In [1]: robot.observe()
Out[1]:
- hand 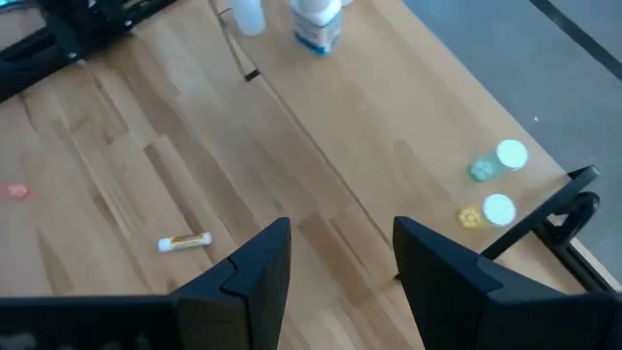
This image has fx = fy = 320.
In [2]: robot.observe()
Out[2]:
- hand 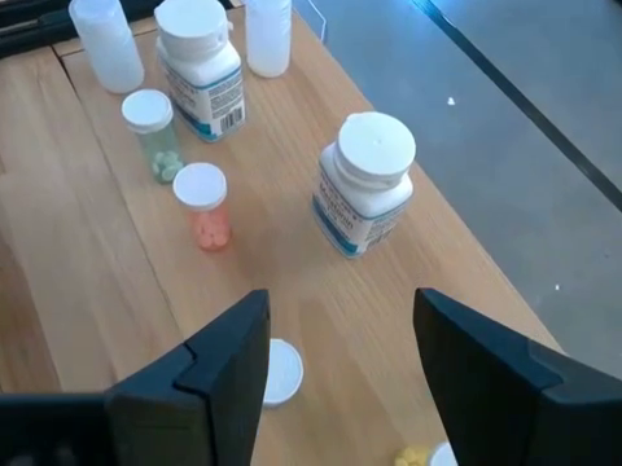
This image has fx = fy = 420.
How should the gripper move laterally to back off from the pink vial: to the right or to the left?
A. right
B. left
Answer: A
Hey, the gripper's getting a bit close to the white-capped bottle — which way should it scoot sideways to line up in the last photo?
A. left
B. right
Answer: A
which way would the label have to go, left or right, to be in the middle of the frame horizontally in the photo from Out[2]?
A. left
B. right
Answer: B
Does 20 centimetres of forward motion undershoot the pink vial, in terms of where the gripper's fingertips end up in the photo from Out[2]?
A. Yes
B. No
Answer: B
